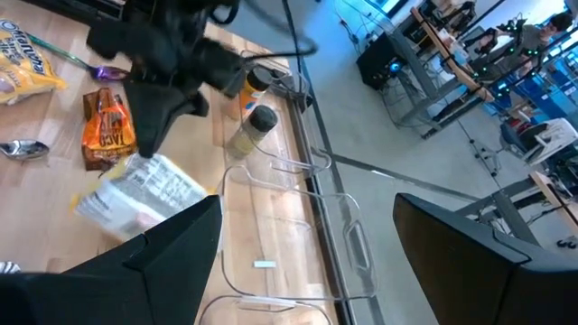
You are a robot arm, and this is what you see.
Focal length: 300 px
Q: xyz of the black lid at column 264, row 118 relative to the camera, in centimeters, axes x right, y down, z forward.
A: (-3.9, -7.0, 48.9)
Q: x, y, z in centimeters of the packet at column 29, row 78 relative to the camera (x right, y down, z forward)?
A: (-32.7, -10.4, 36.8)
